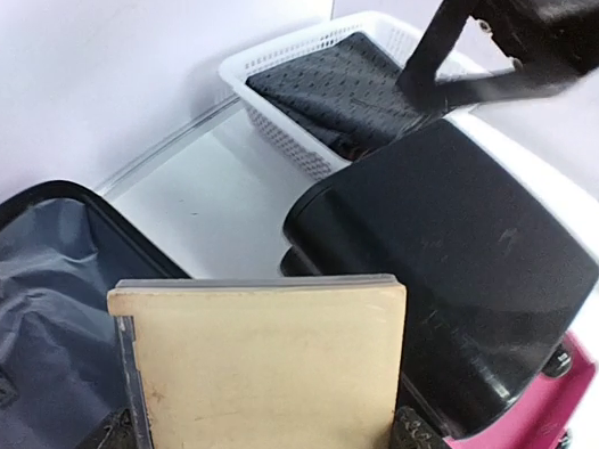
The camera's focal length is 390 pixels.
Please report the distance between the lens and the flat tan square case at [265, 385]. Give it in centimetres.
Its depth is about 7.8 cm.

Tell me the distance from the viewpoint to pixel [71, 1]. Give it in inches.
It's 12.0 in away.

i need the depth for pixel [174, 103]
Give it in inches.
Pixel [174, 103] sits about 21.0 in away.

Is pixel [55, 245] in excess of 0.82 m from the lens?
no

